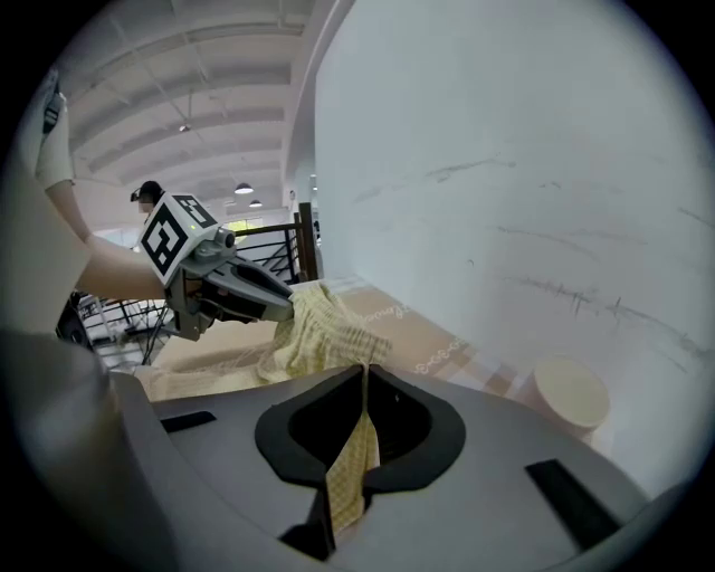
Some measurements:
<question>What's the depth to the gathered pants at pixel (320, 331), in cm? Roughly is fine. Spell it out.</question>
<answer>Fifteen centimetres</answer>
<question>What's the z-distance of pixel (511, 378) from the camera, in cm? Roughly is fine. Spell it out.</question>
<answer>Eighteen centimetres</answer>
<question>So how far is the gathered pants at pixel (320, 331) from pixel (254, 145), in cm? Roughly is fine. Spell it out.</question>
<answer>Six hundred five centimetres</answer>
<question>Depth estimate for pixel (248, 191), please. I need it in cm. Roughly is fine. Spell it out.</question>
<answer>Four hundred seventy-three centimetres</answer>
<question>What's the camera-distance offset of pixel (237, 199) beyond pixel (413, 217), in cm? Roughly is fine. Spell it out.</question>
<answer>Four hundred forty centimetres</answer>
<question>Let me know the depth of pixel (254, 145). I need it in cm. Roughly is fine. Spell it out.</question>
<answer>Three hundred forty-nine centimetres</answer>
